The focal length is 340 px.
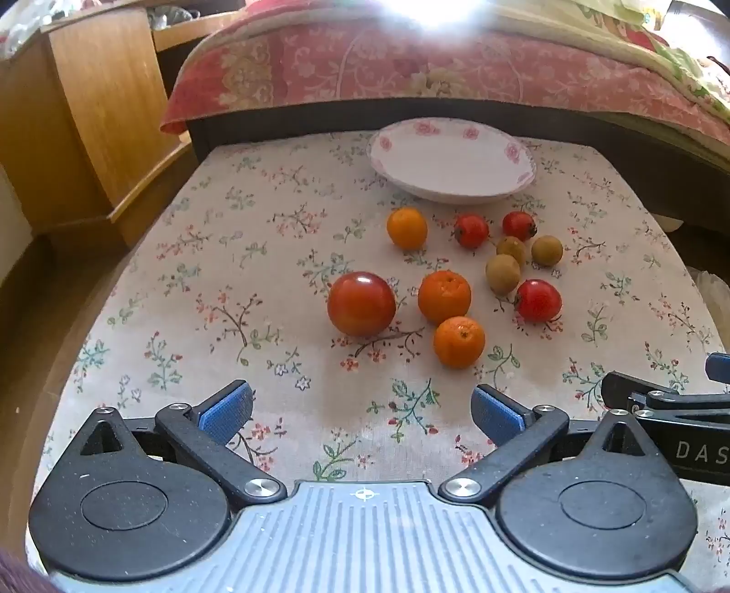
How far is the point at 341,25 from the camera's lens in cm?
33.2

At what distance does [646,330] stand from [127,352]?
41.4 cm

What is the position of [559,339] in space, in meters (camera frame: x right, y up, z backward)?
(0.139, -0.022, -0.213)

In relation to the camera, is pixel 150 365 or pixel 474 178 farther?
pixel 474 178

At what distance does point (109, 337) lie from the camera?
22.8 centimetres

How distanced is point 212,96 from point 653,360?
1.881ft

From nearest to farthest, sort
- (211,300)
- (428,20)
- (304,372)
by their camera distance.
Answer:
(304,372) → (211,300) → (428,20)

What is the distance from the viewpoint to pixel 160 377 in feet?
0.679

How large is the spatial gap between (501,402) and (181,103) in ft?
1.663

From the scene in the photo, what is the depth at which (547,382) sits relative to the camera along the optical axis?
195mm

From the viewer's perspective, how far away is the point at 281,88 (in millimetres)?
383

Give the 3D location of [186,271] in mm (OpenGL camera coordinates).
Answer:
(-156, 32, -273)

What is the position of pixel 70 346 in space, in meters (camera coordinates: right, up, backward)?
(-0.647, -0.086, -0.544)

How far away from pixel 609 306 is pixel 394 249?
0.187 metres

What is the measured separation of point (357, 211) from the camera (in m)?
0.312

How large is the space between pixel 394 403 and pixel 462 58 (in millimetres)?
422

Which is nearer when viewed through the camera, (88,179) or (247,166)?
(247,166)

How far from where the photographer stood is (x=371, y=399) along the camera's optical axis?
0.197 m

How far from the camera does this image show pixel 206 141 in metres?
0.433

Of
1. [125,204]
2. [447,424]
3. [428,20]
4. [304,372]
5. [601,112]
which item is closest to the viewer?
[447,424]

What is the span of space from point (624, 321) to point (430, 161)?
261 mm

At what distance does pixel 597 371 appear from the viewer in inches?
7.62

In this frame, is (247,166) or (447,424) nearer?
(447,424)
